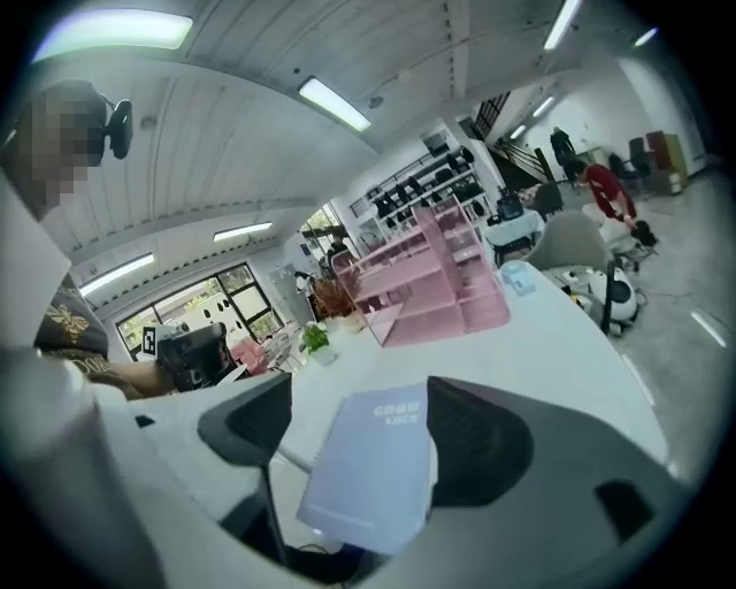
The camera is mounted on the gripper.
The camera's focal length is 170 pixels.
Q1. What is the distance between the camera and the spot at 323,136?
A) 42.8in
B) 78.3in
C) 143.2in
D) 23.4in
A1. B

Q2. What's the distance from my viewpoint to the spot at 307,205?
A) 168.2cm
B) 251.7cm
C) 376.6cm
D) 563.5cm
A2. C

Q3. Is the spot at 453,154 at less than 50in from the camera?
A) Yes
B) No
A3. B

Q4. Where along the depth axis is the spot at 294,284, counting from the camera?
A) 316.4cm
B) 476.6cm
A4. B

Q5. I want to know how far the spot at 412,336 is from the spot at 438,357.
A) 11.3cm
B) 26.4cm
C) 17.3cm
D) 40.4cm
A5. A

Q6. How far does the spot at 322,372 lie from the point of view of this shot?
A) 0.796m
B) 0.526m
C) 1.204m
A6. B

